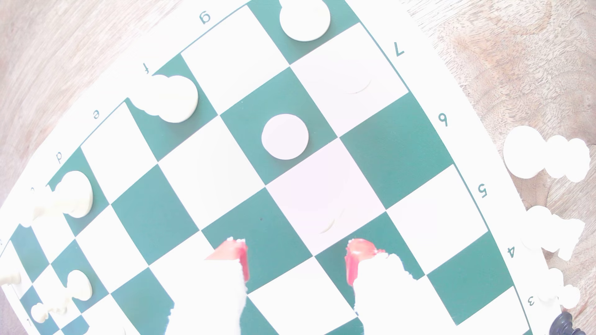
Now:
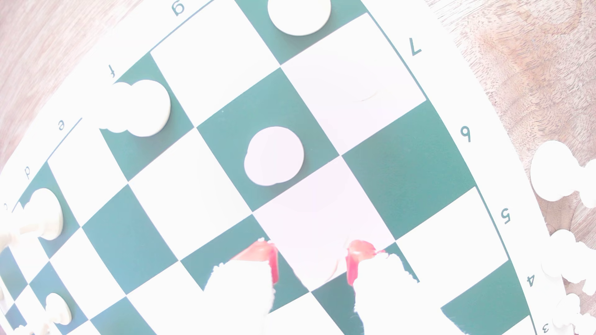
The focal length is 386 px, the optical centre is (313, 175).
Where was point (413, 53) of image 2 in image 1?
[397, 54]
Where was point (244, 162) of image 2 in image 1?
[259, 143]
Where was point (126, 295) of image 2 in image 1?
[148, 266]
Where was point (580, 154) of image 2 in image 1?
[552, 138]
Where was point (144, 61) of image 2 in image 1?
[175, 61]
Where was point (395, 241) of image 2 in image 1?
[385, 210]
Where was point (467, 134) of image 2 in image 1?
[444, 120]
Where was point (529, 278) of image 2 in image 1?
[509, 249]
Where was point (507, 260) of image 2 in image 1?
[487, 231]
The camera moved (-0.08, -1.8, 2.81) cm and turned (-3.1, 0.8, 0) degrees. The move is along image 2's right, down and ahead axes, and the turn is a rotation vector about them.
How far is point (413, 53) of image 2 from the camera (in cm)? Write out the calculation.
In image 1: (397, 54)
Lens distortion: too large to triangulate
Depth ~ 12.7 cm
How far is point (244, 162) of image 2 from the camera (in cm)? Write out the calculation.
In image 1: (259, 143)
Lens distortion: small
Without the rotation = (259, 143) rotated by (3.1, -0.8, 0) degrees = (253, 122)
Disparity in y = 122 - 162 = -40 px
Pixels from centre = 122 - 175 = -53 px
Depth = (focal length * move down - pixels from centre * move ahead) / disparity = (386 * (-1.8) - (-53) * 2.81) / (-40) = (-694.8 - (-148.93)) / (-40) = -545.87 / (-40) = 13.6 cm
